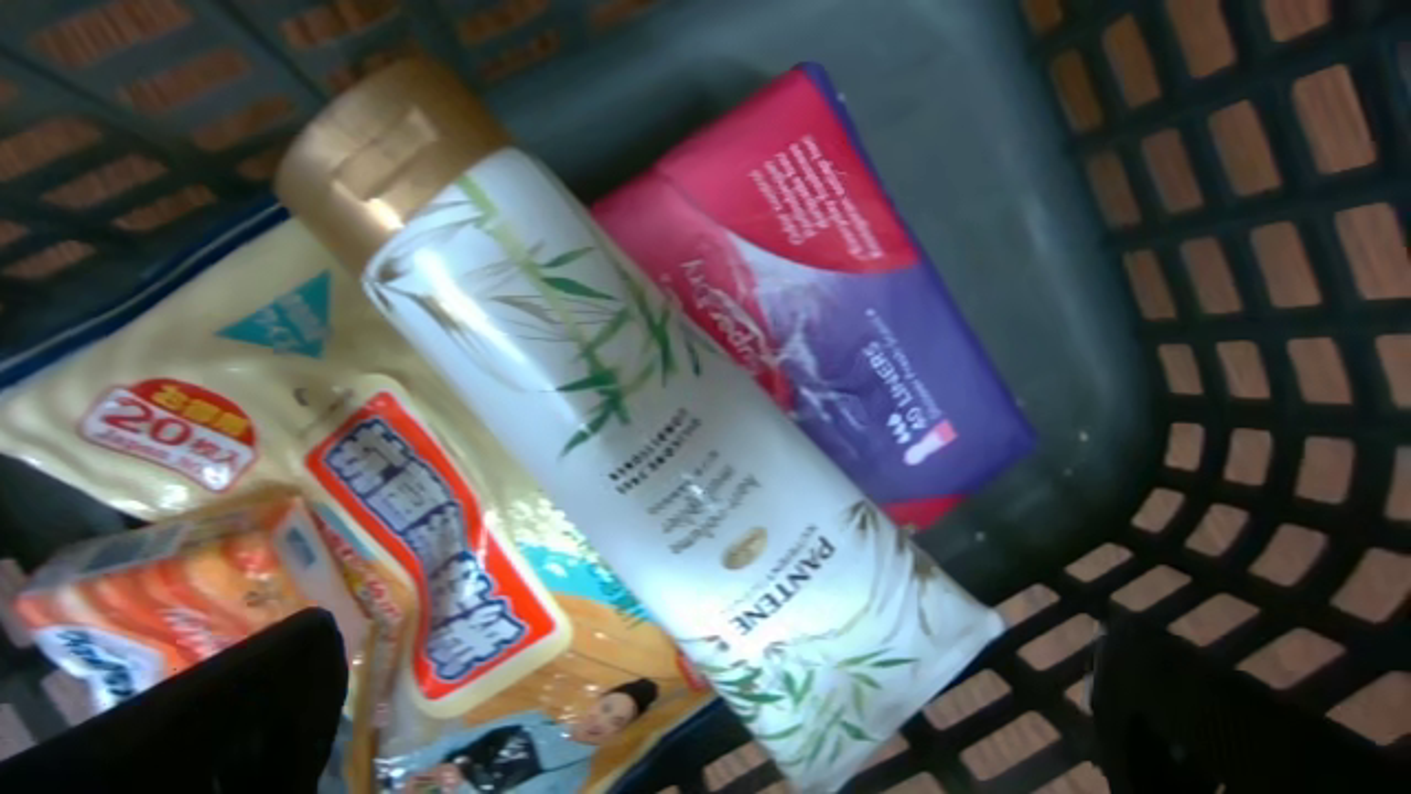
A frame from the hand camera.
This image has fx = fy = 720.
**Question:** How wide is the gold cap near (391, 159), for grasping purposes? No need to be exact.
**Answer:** 26 mm.

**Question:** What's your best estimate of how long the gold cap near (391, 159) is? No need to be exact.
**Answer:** 44 mm.

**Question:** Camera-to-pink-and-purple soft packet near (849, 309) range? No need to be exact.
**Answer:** 196 mm.

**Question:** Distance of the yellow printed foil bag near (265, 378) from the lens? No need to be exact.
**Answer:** 192 mm.

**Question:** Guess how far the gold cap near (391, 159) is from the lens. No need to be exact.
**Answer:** 143 mm.

